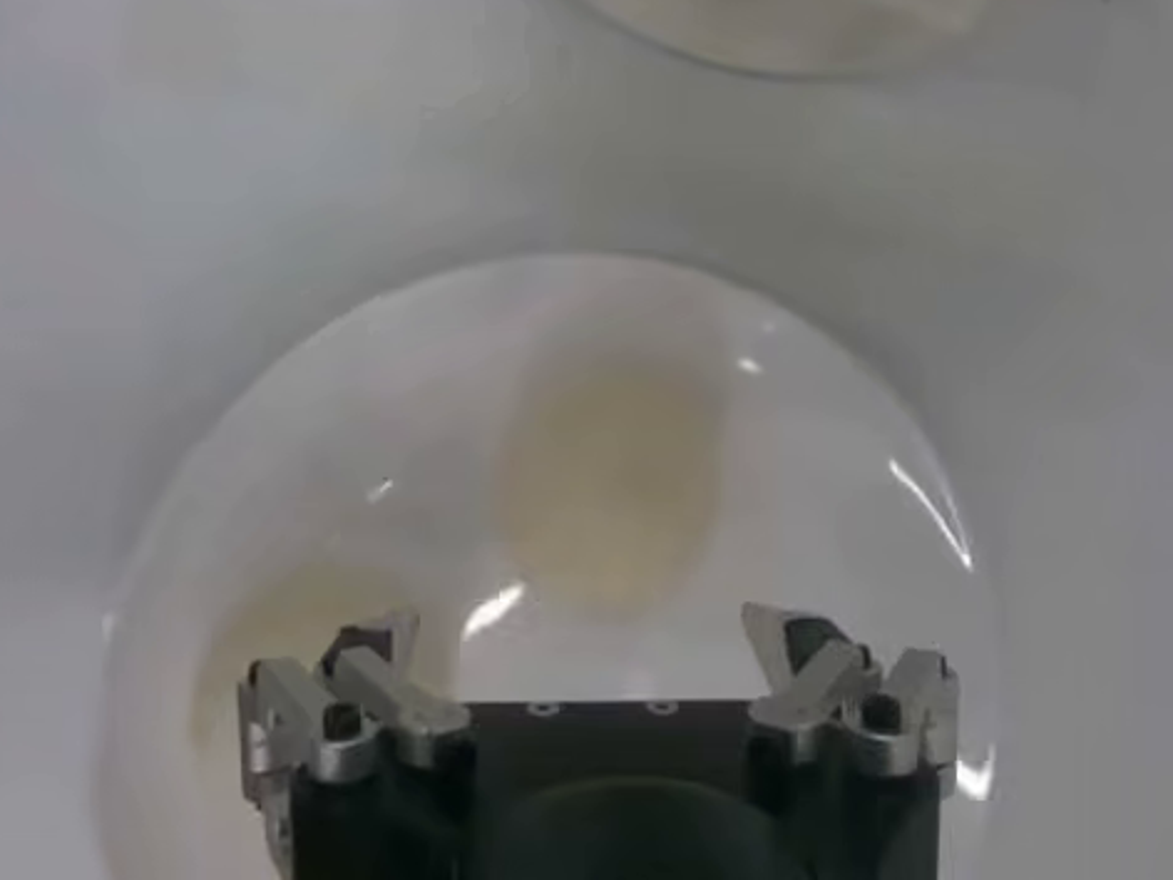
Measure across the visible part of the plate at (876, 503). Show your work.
Real span ≈ 29.2 cm
Edge pixels: (123, 604), (948, 491)
Apparent span = √((948 - 123)² + (604 - 491)²) = 833 px
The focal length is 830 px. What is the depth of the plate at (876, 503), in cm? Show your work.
Distance = focal length · real span / apparent span = 830 · 29.2 / 833 = 29.1 cm
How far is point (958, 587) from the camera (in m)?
0.316
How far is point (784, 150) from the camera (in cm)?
30.3
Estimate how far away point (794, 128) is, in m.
0.304
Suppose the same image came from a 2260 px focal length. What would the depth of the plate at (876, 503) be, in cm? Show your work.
Distance = focal length · real span / apparent span = 2260 · 29.2 / 833 = 79.2 cm
